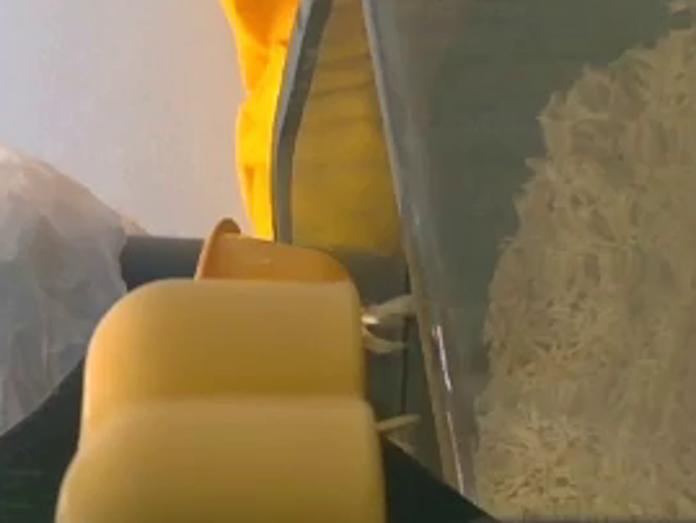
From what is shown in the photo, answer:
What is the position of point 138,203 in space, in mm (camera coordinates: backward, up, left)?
(-1004, 53, 192)

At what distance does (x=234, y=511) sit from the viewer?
66mm

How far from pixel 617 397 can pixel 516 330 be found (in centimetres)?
1.6

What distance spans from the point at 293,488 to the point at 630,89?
0.355 feet

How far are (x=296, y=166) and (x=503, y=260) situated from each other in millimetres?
195

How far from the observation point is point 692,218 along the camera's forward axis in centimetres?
15.3

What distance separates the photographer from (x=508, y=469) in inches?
6.14

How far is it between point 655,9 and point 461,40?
0.027 m

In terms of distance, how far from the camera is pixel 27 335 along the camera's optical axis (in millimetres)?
388

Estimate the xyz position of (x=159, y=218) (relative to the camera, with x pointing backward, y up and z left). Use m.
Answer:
(-1.007, 0.039, 0.173)

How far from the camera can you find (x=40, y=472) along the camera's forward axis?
0.304 feet

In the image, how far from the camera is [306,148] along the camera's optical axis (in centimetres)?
34.2

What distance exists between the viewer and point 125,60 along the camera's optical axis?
1.000m

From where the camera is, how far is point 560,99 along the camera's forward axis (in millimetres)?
161

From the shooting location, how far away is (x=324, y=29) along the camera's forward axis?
27.3cm

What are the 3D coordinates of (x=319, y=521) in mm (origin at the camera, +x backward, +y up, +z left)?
(-66, -15, 2)

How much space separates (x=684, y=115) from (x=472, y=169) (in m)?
0.029
